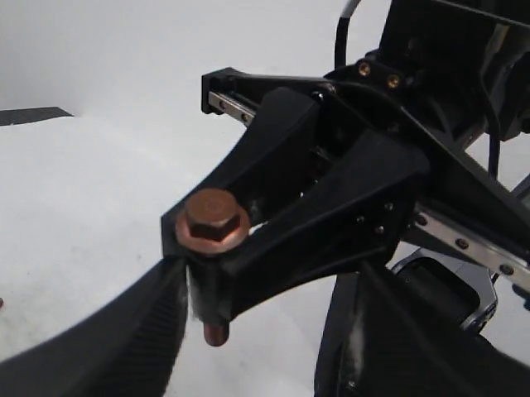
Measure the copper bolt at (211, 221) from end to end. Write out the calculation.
Actual size ≈ 2.0 cm
Endpoints: (176, 221), (249, 221)
Size in pixels = 249 - 176 = 73 px
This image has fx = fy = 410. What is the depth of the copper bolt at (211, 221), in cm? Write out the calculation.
Distance = focal length × actual size / size in pixels = 410 × 2.0 / 73 = 11.2 cm
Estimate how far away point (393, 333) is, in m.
0.093
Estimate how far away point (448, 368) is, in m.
0.068
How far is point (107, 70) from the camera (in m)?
0.792
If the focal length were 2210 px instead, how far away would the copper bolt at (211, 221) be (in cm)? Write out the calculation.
Distance = focal length × actual size / size in pixels = 2210 × 2.0 / 73 = 60.5 cm
